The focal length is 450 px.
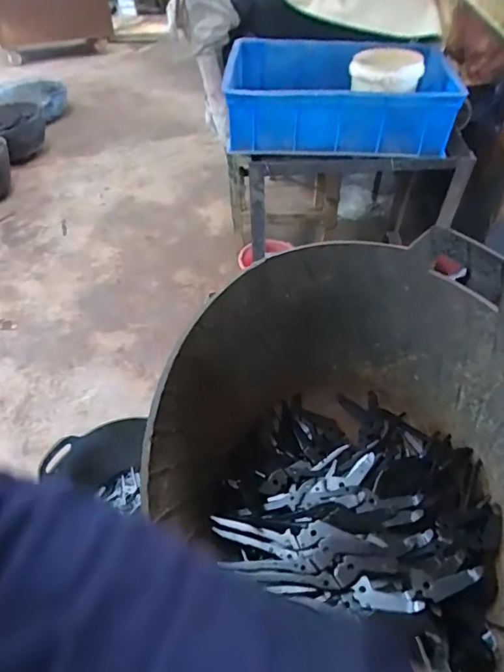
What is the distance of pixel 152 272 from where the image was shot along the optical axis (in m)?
1.860

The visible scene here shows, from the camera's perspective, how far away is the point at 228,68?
1.065 meters

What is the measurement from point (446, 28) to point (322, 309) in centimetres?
112.4

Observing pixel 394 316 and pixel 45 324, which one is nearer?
pixel 394 316

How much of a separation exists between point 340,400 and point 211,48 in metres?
1.216

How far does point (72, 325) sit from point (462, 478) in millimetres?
1512

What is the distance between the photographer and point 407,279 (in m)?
0.520

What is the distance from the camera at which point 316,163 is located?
1.111m

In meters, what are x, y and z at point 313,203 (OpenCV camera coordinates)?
(0.287, -0.617, 2.108)

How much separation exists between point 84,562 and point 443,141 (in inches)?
44.26

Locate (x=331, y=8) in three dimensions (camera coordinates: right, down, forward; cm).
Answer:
(21.6, -89.2, 123.3)

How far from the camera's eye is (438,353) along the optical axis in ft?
1.755

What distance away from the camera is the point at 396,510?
44.5 cm

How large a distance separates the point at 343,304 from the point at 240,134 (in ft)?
2.176

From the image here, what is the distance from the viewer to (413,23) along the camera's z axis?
49.19 inches

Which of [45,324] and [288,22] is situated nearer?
[288,22]

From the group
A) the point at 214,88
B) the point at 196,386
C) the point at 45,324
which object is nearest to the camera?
the point at 196,386

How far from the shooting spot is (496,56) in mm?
1208

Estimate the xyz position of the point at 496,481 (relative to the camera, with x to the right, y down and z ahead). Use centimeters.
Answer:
(25.8, 15.4, 47.8)

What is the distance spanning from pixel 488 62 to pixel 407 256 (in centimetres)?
108.3

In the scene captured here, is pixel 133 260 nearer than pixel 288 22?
No

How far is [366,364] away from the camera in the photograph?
23.08 inches

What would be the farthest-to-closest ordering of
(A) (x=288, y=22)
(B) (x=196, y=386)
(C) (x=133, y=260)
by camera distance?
1. (C) (x=133, y=260)
2. (A) (x=288, y=22)
3. (B) (x=196, y=386)
